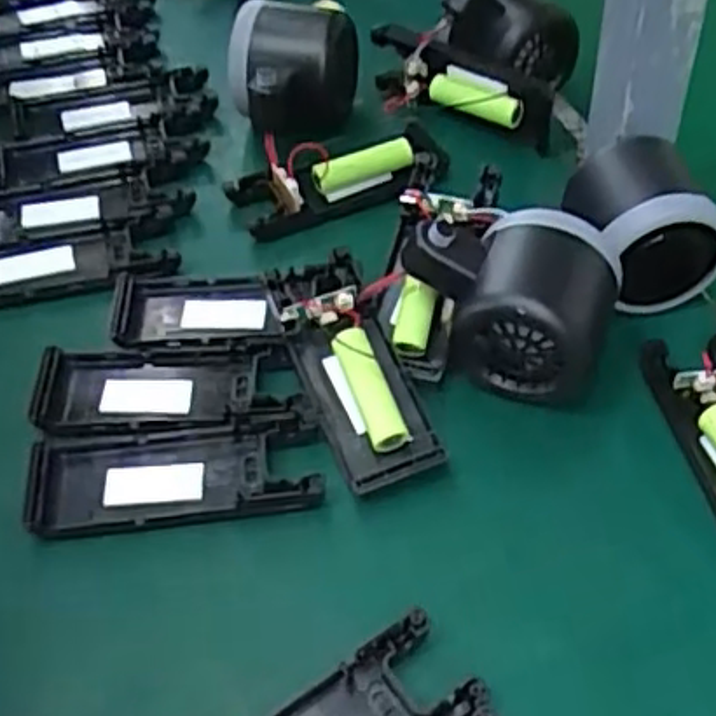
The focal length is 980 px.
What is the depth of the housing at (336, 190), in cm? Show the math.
Edge pixels: (237, 208), (434, 141)
Actual size ≈ 9.9 cm
Size in pixels = √((434 − 237)² + (208 − 141)²) = 208 px
Depth = focal length × actual size ÷ size in pixels = 980 × 9.9 ÷ 208 = 46.6 cm
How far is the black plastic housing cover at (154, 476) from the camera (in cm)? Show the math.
Edge pixels: (25, 498), (323, 479)
Actual size ≈ 11.0 cm
Size in pixels = √((323 − 25)² + (498 − 479)²) = 299 px
Depth = focal length × actual size ÷ size in pixels = 980 × 11.0 ÷ 299 = 36.1 cm
